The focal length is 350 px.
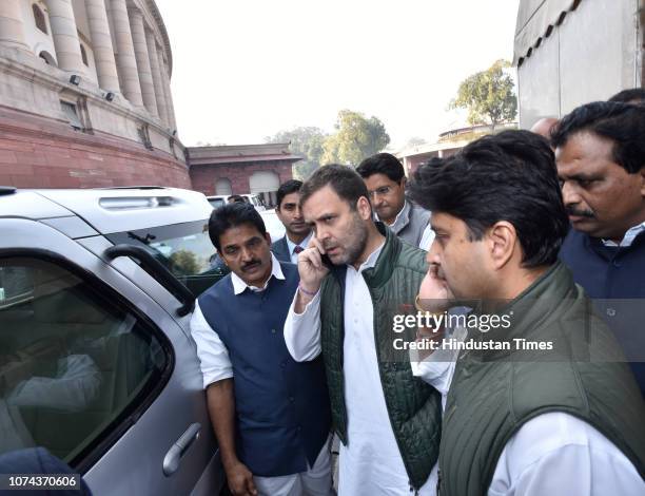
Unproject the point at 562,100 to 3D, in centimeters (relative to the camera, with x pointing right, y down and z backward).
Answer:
(275, -168, -402)

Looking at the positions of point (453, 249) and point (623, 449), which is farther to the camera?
point (453, 249)

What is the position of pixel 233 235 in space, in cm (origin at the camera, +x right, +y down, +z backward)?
(-48, -7, -191)

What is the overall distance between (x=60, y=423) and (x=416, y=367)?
4.22 ft

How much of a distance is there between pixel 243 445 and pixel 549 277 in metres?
1.65

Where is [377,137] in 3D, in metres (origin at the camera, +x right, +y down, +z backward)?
(8.72, -17.35, -55.25)

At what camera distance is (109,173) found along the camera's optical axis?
12148 mm

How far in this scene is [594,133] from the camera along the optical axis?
1.52 meters

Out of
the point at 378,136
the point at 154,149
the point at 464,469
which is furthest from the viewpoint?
the point at 378,136

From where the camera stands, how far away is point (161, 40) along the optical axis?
1043 inches

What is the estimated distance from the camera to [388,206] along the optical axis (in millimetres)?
3373

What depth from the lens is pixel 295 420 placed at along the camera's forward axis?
5.84 ft

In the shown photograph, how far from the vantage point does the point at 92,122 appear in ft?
38.7

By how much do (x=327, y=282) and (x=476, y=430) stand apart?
1027mm

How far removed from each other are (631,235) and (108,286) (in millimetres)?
2149

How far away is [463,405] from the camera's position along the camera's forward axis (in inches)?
34.9

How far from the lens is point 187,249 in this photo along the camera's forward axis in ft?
7.80

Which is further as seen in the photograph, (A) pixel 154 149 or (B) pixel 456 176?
(A) pixel 154 149

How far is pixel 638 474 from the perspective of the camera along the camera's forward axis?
64 cm

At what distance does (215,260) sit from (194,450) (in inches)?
59.2

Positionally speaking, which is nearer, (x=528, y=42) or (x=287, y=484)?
(x=287, y=484)

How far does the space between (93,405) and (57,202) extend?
0.79 m

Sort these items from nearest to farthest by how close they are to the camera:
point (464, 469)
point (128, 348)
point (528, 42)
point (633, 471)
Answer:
1. point (633, 471)
2. point (464, 469)
3. point (128, 348)
4. point (528, 42)
